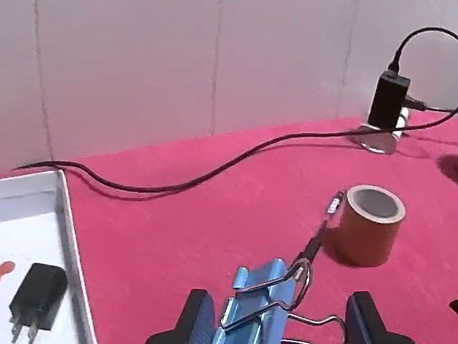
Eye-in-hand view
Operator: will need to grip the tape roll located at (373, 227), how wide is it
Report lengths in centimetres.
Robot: 4.5 centimetres
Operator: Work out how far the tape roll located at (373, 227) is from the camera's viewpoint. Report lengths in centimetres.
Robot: 29.3 centimetres
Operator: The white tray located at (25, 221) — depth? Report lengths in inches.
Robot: 11.7 inches
